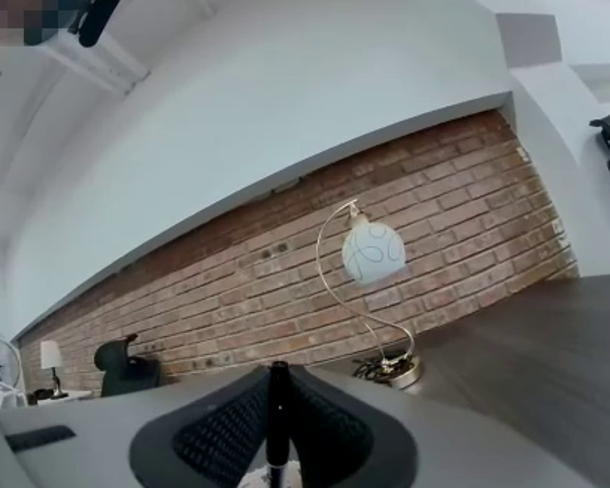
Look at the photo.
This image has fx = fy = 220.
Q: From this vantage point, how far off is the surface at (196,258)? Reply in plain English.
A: Around 0.959 m.
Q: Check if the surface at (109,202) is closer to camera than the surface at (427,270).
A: No.
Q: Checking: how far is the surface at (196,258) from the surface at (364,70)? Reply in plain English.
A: Best guess: 1.080 m.
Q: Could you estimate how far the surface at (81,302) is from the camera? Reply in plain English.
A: Depth: 1.172 m.
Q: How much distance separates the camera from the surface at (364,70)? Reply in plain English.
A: Approximately 0.783 m.
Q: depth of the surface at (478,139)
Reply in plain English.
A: Looks like 0.762 m.
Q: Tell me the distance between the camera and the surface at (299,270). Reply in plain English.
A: Approximately 0.831 m.
